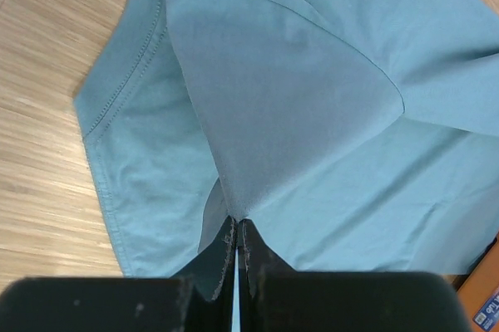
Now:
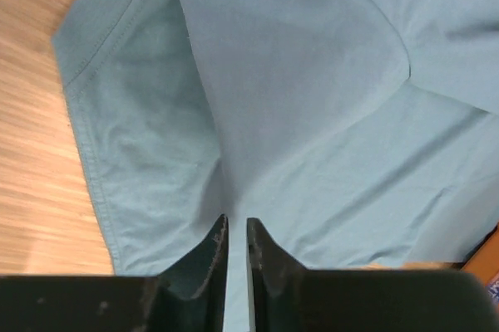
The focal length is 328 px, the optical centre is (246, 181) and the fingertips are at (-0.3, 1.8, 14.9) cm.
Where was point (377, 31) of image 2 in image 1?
[364, 71]
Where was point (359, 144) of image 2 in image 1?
[347, 167]
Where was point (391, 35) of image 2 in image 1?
[378, 73]
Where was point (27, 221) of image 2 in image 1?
[53, 249]
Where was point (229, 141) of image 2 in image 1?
[227, 165]
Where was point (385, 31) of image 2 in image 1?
[372, 70]
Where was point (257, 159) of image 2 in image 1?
[255, 182]
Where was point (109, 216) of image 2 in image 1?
[122, 242]
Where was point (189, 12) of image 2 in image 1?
[185, 64]
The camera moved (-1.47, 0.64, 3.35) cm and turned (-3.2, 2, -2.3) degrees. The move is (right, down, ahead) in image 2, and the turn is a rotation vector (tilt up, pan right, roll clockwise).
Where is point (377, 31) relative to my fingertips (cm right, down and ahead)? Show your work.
In image 1: (364, 71)
Lens distortion: small
Corrected for the turn = (364, 71) rotated by (3.2, -2, 2.3) degrees = (358, 56)
Parallax in y = 56 - 31 = 25 px
Pixels from centre = 56 - 181 = -125 px
Depth = (focal length * move down - pixels from centre * move ahead) / parallax = (328 * 0.64 - (-125) * 3.35) / 25 = (209.92 - (-418.75)) / 25 = 628.67 / 25 = 25.1 cm
Right of the camera: about 10.2 cm
Down from the camera: about -11.7 cm
From the fingertips = (right, down, depth) - fingertips = (10.2, -11.7, 25.1) - (-0.3, 1.8, 14.9) = (10.5, -13.5, 10.2) cm
Is that point where the fingertips would close? no
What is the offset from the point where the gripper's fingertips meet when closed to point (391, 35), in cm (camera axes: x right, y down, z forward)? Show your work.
In image 1: (378, 73)
Lens distortion: small
Corrected for the turn = (378, 73) rotated by (3.2, -2, 2.3) degrees = (372, 59)
Parallax in y = 59 - 35 = 24 px
Pixels from centre = 59 - 181 = -122 px
Depth = (focal length * move down - pixels from centre * move ahead) / parallax = (328 * 0.64 - (-122) * 3.35) / 24 = (209.92 - (-408.7)) / 24 = 618.62 / 24 = 25.8 cm
Right of the camera: about 11.6 cm
Down from the camera: about -11.7 cm
From the fingertips = (right, down, depth) - fingertips = (11.6, -11.7, 25.8) - (-0.3, 1.8, 14.9) = (11.9, -13.5, 10.9) cm
Is that point where the fingertips would close? no
